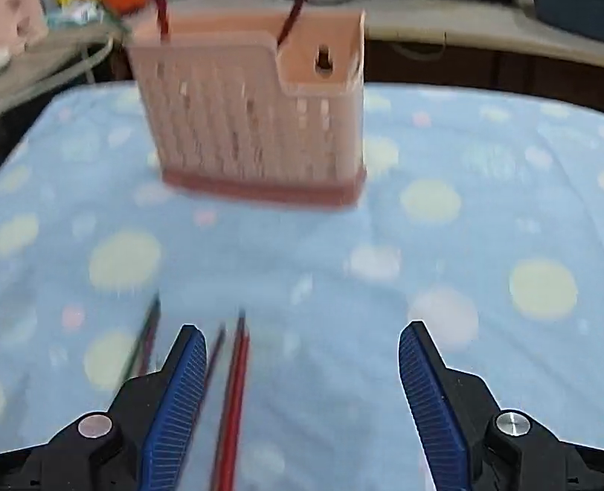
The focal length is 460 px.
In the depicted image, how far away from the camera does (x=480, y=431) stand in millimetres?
75

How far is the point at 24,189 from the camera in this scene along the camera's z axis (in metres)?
0.44

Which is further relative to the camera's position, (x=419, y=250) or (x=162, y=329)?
(x=419, y=250)

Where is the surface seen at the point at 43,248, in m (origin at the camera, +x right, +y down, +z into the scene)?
(-0.230, 0.005, 0.366)

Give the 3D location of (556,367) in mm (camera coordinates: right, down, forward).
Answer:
(158, 78, 249)

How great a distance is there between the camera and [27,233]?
0.38m

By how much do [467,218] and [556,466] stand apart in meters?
0.31

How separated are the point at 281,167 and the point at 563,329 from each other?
0.24 metres

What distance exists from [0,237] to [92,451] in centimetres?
40.9

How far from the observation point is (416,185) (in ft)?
1.27

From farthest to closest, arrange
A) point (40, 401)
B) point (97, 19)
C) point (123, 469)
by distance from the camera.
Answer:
point (97, 19)
point (40, 401)
point (123, 469)

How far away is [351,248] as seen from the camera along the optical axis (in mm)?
340

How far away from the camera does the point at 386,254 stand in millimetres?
332

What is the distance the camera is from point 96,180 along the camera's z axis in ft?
1.42

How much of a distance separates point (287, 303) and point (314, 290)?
0.068 feet

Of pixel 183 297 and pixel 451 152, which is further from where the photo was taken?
pixel 451 152

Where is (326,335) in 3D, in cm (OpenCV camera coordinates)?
(1.5, 5.6, 28.6)

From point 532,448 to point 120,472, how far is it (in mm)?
70

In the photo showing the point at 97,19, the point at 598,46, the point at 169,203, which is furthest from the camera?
the point at 97,19

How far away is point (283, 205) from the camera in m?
0.38

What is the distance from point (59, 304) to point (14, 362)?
2.36 inches

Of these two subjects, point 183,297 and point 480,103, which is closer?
point 183,297

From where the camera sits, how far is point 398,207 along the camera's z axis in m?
0.37
